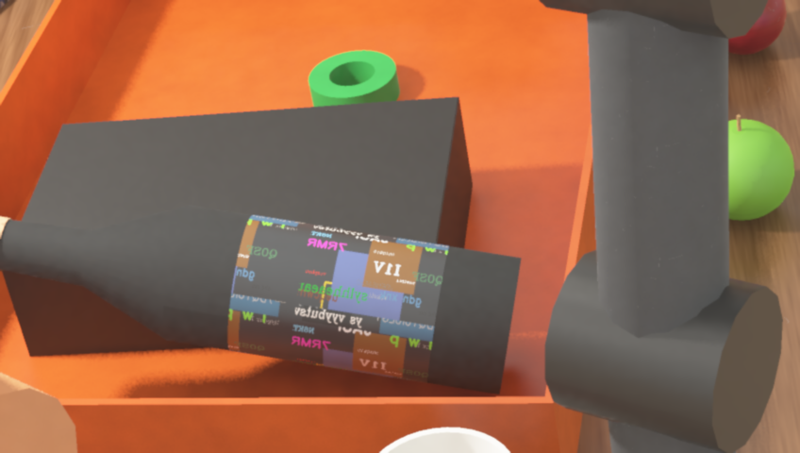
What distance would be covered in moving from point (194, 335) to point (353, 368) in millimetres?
88

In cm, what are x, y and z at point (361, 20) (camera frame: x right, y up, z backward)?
(-2.8, 15.1, -150.5)

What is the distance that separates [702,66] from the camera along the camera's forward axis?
30.57 inches

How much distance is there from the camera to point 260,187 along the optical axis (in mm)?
1221

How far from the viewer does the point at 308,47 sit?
1484 millimetres

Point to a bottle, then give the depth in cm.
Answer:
(290, 291), 109.5 cm

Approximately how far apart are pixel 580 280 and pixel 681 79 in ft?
0.38

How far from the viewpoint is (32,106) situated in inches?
54.74

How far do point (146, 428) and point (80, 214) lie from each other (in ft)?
0.65

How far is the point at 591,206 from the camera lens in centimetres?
118.0

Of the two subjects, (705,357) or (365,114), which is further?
(365,114)

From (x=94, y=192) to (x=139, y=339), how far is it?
0.10 metres

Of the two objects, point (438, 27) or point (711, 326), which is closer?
point (711, 326)

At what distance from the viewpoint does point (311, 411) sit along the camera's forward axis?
1048mm

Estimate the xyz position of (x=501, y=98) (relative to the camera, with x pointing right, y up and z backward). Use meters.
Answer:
(0.069, 0.087, -1.389)

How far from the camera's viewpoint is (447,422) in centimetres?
103.7

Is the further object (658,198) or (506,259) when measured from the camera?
(506,259)

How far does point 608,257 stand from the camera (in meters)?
0.83
